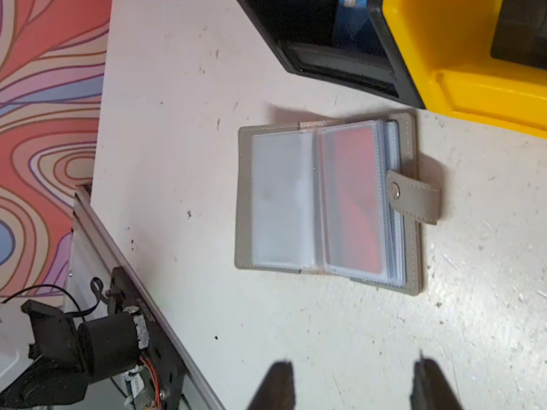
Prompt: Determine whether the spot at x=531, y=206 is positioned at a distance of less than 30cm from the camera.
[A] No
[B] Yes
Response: B

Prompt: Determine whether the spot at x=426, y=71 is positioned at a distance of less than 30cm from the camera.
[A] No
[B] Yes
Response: B

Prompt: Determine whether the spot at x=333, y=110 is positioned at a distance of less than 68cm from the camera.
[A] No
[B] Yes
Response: B

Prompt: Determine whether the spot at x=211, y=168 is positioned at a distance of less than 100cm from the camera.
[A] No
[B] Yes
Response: B

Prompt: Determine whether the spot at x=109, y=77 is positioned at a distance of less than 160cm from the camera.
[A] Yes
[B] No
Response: A

